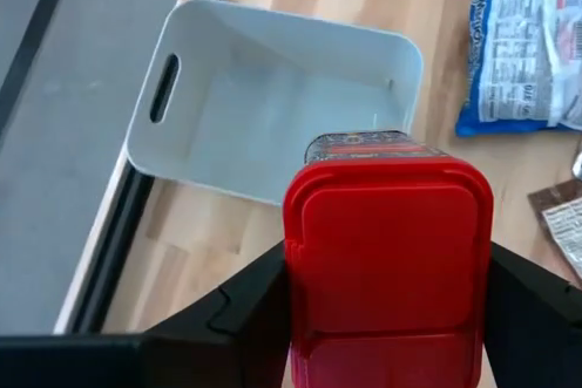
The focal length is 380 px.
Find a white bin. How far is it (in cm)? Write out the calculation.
Location: (283, 77)
Edges: (255, 200), (292, 15)
Apparent span = sqrt((292 - 255)^2 + (200 - 15)^2) = 189 px
Real span ≈ 15.6 cm
Distance = focal length * real span / apparent span = 380 * 15.6 / 189 = 31.4 cm
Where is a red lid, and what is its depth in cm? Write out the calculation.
Location: (390, 215)
Edges: (290, 275), (486, 275)
Apparent span = 486 - 290 = 196 px
Real span ≈ 4.4 cm
Distance = focal length * real span / apparent span = 380 * 4.4 / 196 = 8.5 cm
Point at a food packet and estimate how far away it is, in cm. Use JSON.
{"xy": [535, 13], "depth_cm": 29.1}
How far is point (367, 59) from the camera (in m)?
0.306
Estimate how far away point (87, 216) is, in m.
1.178
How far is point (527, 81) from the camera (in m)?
0.291
